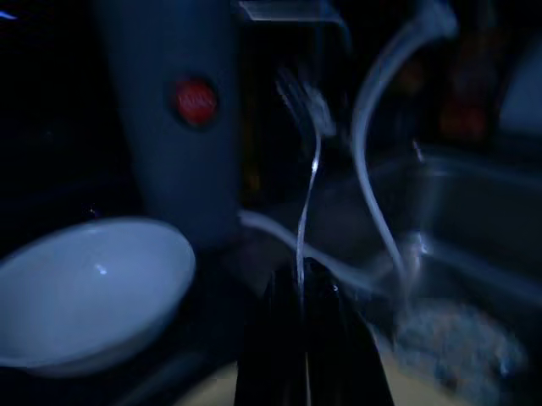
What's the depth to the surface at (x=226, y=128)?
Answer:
13.7 inches
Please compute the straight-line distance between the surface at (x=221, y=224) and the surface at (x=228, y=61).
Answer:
6.8 inches
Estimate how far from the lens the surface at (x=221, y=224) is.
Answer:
15.4 inches
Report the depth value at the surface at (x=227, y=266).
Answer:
13.3 inches
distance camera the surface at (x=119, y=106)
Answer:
12.9 inches
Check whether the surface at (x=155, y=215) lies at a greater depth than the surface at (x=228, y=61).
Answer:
yes
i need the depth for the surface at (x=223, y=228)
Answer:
15.5 inches
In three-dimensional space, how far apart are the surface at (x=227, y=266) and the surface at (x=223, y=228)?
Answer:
2.7 inches
